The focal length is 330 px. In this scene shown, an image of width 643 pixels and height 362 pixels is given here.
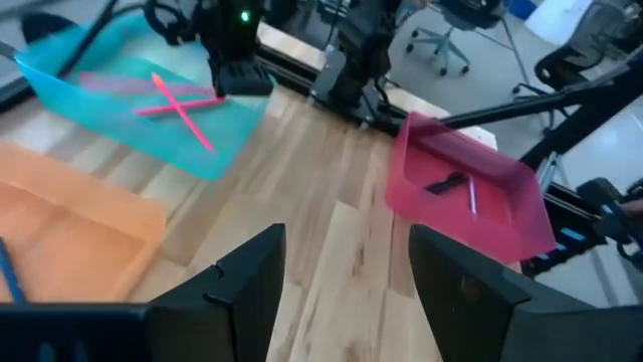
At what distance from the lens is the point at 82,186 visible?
0.31m

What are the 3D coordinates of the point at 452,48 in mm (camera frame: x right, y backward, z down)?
(1441, -3614, -1512)

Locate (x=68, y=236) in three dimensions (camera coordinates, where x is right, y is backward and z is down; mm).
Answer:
(-254, -320, 52)

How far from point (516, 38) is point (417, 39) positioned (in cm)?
205.4

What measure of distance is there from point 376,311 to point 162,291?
0.775 ft

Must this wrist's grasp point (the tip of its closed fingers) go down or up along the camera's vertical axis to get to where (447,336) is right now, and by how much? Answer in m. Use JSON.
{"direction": "down", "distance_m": 0.020}

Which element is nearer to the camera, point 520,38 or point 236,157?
point 236,157

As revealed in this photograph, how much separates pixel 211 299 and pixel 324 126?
524mm

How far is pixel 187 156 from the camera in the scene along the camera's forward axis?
0.40m

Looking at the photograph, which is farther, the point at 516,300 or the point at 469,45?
the point at 469,45

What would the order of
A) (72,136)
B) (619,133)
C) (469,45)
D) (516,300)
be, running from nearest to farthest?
(516,300) < (72,136) < (619,133) < (469,45)

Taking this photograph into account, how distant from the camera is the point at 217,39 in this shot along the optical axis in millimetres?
359

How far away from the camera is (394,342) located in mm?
369

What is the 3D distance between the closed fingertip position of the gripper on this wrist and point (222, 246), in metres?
0.29

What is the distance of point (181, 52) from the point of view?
1.798 ft

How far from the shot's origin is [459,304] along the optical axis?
0.250ft

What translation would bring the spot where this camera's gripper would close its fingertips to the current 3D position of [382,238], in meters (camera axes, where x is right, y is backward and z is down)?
(0.072, -0.348, 0.058)

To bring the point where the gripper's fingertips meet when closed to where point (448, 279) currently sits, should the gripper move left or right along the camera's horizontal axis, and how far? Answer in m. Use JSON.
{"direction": "right", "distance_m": 0.021}

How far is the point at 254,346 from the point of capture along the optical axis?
0.231ft

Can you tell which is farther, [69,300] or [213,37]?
[213,37]

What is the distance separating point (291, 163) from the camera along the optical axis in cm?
48.7

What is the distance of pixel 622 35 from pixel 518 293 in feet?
13.65

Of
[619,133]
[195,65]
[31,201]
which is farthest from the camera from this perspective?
[619,133]

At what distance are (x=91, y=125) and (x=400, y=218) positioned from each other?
43.2cm

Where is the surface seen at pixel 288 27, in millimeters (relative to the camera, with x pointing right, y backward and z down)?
(-242, -2246, -1083)

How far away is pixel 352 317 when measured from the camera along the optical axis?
0.37 m

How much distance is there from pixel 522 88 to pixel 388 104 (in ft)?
11.97
